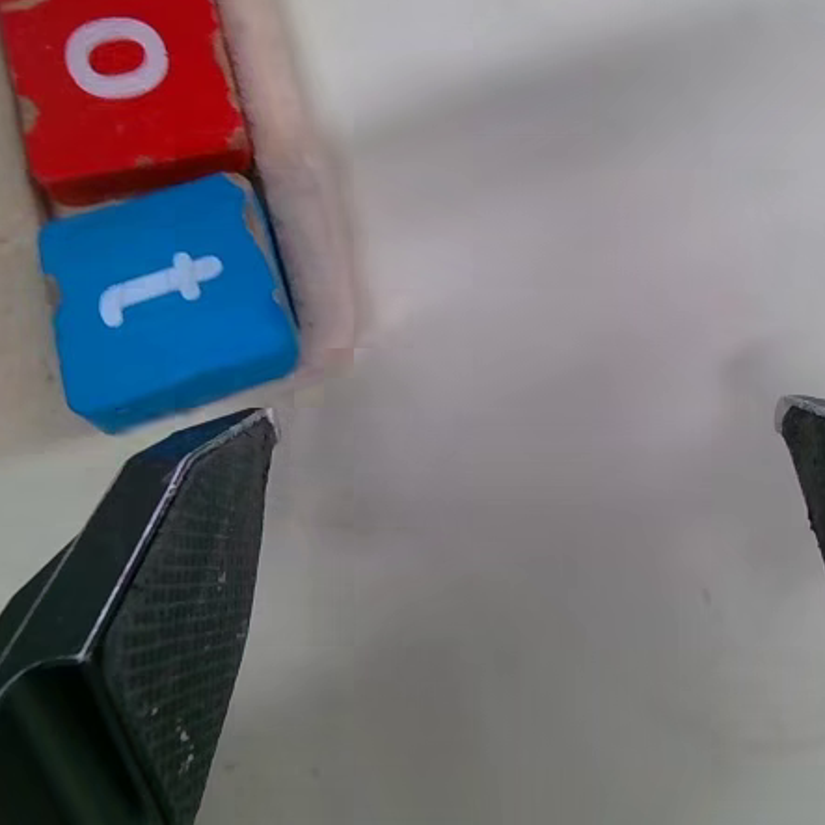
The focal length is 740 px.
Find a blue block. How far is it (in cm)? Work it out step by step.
Position in the image: (172, 311)
Opposite edges: (56, 333), (277, 272)
Size in pixels = sqrt((277 - 56)^2 + (333 - 272)^2) = 229 px
Actual size: about 3.1 cm
Depth = focal length * actual size / size in pixels = 740 * 3.1 / 229 = 10.0 cm
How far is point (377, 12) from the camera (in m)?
0.13
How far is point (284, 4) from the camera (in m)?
0.13
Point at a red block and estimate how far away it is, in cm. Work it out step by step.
Position in the image: (123, 81)
Opposite edges: (21, 110), (227, 66)
Size in pixels = sqrt((227 - 21)^2 + (110 - 66)^2) = 211 px
Actual size: about 3.1 cm
Depth = focal length * actual size / size in pixels = 740 * 3.1 / 211 = 10.9 cm
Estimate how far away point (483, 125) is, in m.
0.12
